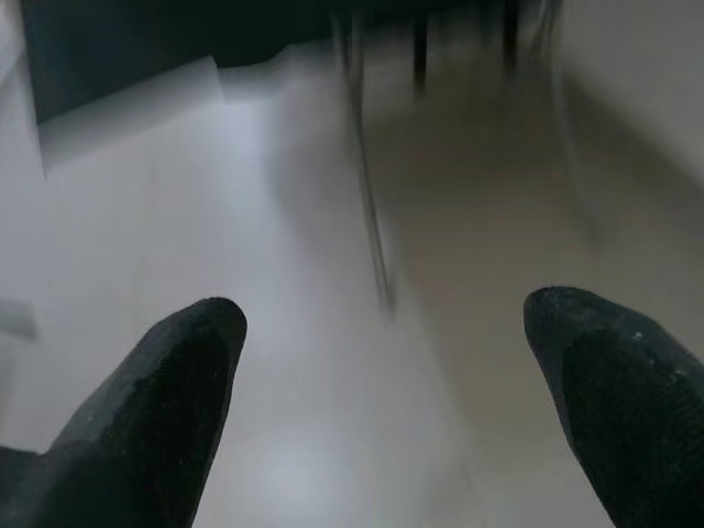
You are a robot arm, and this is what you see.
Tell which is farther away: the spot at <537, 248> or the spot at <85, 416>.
That's the spot at <537, 248>.
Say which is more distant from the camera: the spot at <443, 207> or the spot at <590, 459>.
I think the spot at <443, 207>.
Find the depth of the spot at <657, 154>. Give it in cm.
The spot at <657, 154> sits about 90.8 centimetres away.
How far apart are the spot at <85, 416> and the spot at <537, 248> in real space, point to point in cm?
My estimate is 87.1 centimetres.
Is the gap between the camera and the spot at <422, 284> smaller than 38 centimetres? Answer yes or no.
No
